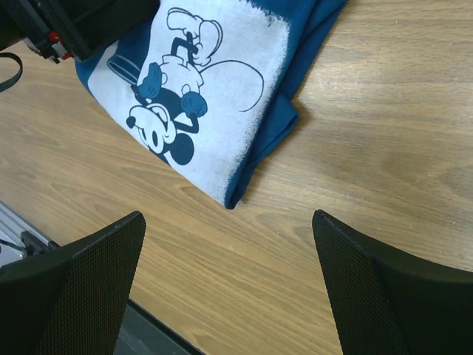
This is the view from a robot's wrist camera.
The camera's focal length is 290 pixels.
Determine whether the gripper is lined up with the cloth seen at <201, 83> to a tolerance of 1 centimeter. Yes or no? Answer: no
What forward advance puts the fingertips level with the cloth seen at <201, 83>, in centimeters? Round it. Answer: 12
